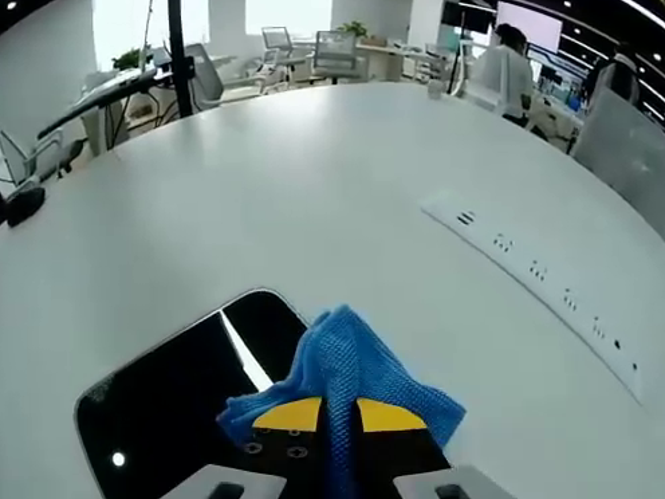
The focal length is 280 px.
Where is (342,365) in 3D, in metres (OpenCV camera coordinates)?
(0.005, 0.050, 0.114)

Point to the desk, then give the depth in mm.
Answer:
[282,201], 253 mm

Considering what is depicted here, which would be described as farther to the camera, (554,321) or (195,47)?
(195,47)

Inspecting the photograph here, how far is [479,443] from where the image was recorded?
112 millimetres

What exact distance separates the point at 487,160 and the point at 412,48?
397.6 cm

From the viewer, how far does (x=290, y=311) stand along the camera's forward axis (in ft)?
0.54

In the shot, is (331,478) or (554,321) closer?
(331,478)

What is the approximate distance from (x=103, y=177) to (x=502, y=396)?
19.86 inches

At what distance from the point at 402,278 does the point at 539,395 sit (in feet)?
0.43

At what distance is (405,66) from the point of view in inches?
149.31

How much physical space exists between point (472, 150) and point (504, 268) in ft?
0.86

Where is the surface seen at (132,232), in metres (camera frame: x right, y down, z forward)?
(-0.187, -0.020, 0.217)

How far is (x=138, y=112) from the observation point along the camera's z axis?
277.6cm

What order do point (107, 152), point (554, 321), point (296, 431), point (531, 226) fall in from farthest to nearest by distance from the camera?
point (107, 152) → point (531, 226) → point (554, 321) → point (296, 431)

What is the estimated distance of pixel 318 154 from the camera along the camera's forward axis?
32.6cm

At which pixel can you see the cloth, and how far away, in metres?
[342, 374], 0.111 metres

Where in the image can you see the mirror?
(166,408)

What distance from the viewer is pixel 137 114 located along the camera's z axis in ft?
9.12

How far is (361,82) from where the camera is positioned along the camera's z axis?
9.826 feet

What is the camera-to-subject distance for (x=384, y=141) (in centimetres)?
37.1
